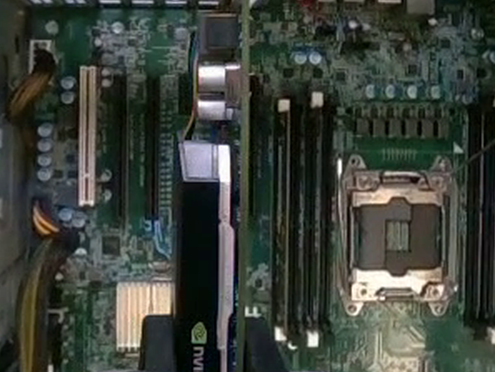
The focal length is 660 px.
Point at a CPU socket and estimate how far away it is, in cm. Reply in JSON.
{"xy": [397, 214], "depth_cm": 41.5}
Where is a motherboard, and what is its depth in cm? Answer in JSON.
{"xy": [394, 125], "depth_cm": 41.0}
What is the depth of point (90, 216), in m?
0.417
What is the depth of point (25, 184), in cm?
41.2
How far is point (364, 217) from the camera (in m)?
0.415
